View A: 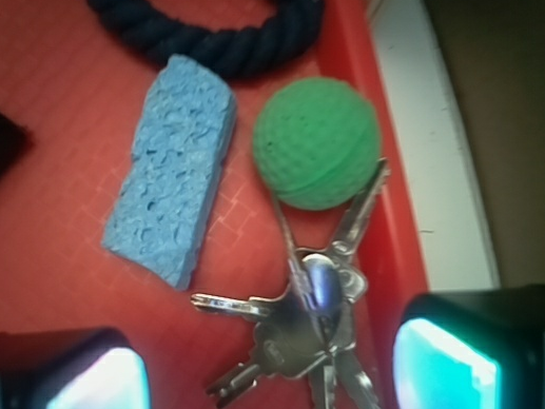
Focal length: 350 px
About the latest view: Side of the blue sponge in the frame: left.
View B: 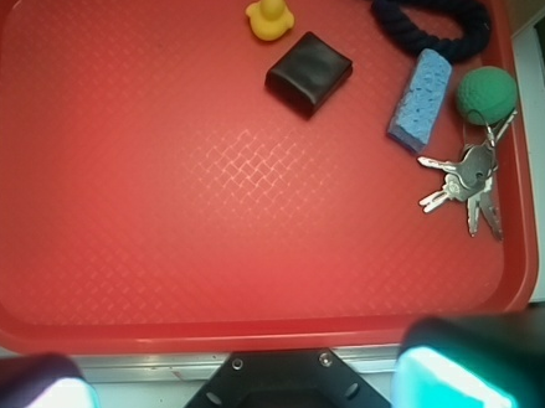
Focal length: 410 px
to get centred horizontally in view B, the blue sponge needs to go left.
